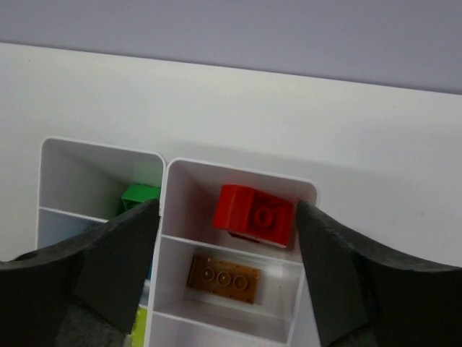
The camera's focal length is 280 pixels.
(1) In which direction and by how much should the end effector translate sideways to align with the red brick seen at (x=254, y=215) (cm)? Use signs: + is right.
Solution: 1.8
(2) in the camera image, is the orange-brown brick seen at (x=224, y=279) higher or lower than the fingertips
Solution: lower
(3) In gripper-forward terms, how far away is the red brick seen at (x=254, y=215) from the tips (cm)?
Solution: 2.8
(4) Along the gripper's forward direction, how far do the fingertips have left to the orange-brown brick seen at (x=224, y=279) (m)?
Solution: 0.014
